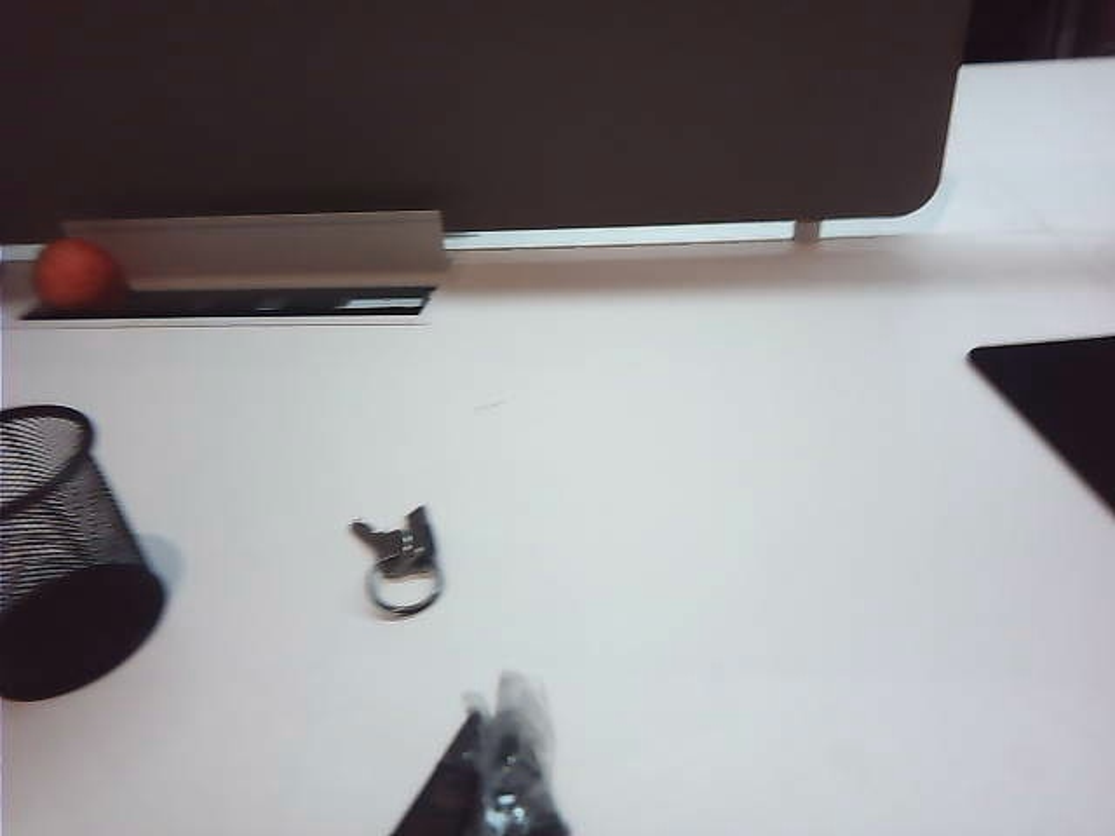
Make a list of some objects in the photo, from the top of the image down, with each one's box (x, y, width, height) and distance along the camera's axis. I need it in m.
1. black desk divider panel: [0, 0, 967, 242]; 0.667 m
2. orange ball: [33, 239, 94, 71]; 0.694 m
3. black mat: [969, 336, 146, 176]; 0.475 m
4. black mesh pen holder: [0, 406, 164, 294]; 0.375 m
5. metal key ring: [350, 507, 94, 111]; 0.396 m

